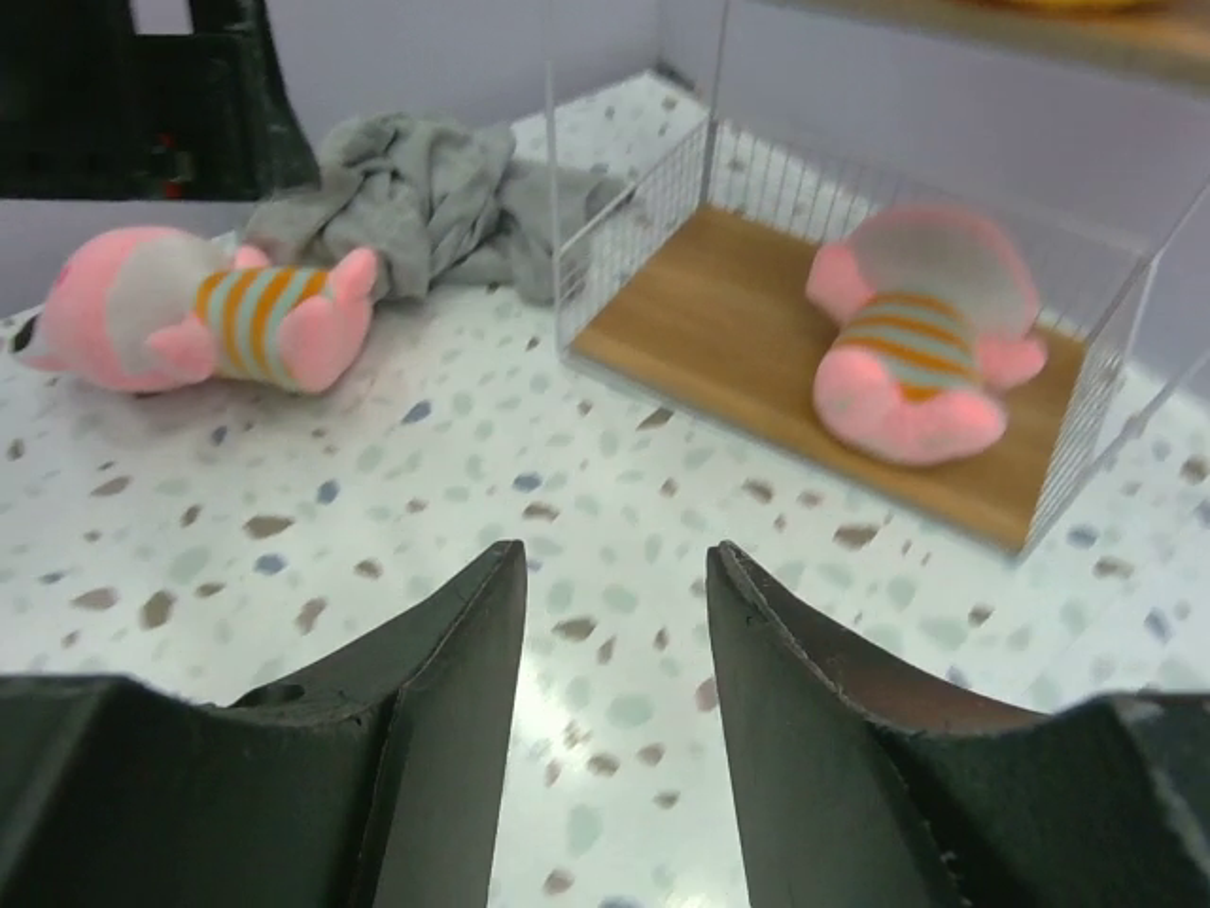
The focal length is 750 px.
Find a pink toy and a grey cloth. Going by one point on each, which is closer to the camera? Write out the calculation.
Pink toy: at (931, 297), depth ≈ 41.0 cm
Grey cloth: at (426, 190), depth ≈ 50.7 cm
Comparison: 41.0 < 50.7
Closer: pink toy
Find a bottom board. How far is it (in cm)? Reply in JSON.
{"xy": [711, 326], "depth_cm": 49.3}
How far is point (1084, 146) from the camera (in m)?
0.473
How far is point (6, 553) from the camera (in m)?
0.397
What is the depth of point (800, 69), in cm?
62.0
